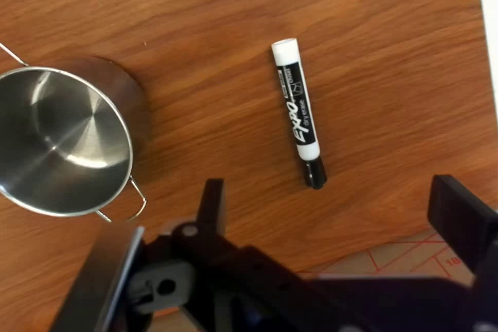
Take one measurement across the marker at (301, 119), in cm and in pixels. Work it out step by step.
Physical span: about 12.4 cm
Endpoints: (283, 39), (318, 188)
Apparent span = sqrt((318 - 283)^2 + (188 - 39)^2) = 153 px
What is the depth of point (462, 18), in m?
0.28
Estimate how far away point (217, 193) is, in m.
0.14
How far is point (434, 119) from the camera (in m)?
0.31
